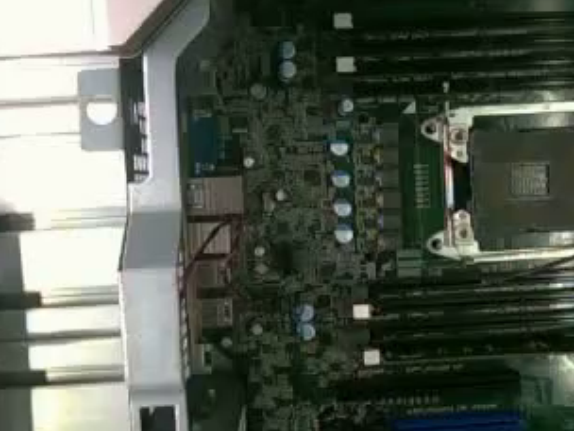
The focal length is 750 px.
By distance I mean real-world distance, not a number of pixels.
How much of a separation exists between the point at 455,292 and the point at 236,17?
168 millimetres

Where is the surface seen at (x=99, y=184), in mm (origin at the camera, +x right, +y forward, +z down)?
(-94, 380, -16)

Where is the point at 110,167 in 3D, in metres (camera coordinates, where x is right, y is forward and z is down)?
(-0.089, 0.379, -0.024)

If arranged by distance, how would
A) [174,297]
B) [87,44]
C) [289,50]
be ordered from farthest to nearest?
[87,44] > [289,50] > [174,297]

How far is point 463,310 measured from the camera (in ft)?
1.173

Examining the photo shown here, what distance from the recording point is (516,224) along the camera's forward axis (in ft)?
1.168

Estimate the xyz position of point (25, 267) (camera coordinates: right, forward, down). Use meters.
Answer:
(-0.132, 0.382, 0.026)

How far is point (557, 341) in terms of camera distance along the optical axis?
357mm

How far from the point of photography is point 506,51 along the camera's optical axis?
353 millimetres

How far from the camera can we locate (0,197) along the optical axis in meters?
0.381

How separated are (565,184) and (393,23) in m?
0.113

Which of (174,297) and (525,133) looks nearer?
(174,297)

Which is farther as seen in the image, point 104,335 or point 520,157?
point 104,335

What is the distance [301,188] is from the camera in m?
0.359

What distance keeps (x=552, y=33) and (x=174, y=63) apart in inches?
8.25

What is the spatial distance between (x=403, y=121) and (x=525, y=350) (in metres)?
0.126

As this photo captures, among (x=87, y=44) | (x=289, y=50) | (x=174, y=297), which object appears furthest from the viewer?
(x=87, y=44)

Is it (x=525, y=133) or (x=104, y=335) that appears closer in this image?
(x=525, y=133)

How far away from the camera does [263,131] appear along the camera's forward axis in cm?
35.8

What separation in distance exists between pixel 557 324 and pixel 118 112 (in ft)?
0.789

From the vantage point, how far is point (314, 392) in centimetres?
36.2

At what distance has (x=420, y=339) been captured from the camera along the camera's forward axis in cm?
35.7
